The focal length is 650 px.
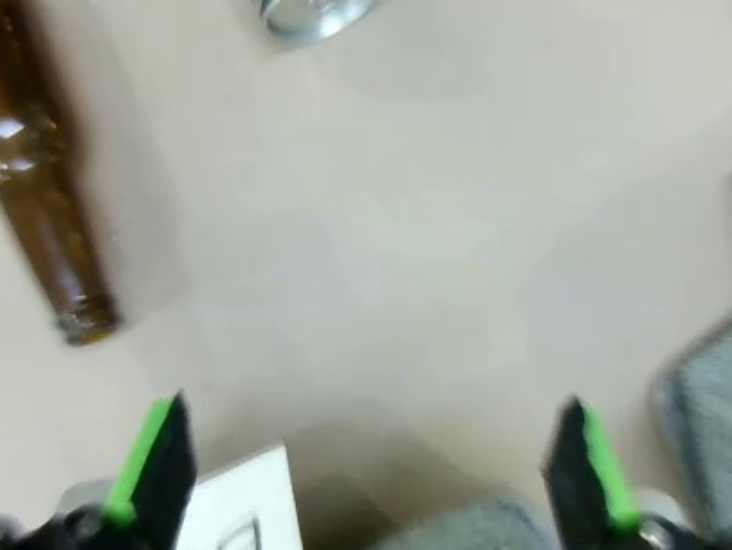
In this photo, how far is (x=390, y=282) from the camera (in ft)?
0.86

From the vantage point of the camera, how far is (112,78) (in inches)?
10.92

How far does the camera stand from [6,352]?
273 mm

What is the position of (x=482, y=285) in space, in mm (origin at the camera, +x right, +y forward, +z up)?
(47, 261, -4)

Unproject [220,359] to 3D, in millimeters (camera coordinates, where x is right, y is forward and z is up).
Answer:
(-60, 266, -35)

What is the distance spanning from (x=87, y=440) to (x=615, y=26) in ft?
0.98

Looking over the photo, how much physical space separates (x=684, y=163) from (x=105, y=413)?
27.4 cm

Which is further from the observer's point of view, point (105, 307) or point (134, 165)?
point (134, 165)

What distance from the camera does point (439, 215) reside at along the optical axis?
0.865ft

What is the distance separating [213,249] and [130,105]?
3.10 inches

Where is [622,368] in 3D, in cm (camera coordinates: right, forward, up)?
(10.6, 25.5, -3.9)

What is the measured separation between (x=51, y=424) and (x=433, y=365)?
0.567ft

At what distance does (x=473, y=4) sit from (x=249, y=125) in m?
0.11

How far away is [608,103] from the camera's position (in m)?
0.26

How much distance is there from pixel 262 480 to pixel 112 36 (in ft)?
0.69

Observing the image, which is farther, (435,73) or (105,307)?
(435,73)

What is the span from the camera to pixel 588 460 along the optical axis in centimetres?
11.8

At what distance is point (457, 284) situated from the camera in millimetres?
262

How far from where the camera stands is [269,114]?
271mm

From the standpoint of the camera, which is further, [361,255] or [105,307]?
[361,255]

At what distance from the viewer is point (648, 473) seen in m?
0.25
